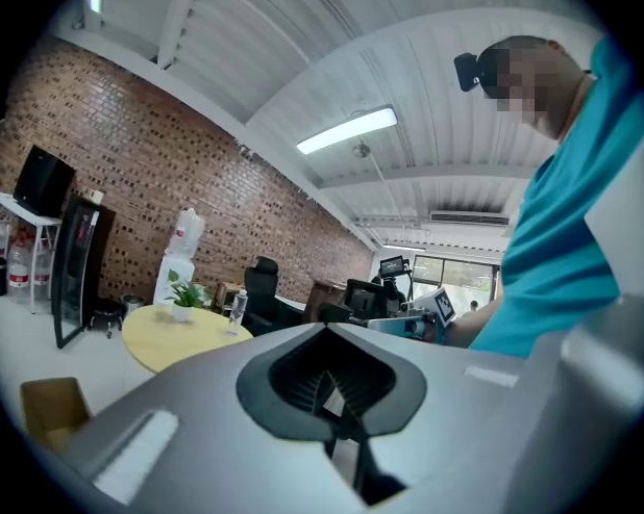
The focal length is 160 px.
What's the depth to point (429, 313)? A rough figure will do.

It's roughly 26 cm from the lens.

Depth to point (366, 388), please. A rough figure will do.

It's roughly 7 cm from the lens.

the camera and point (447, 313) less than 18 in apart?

yes

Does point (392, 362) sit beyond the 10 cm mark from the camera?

no

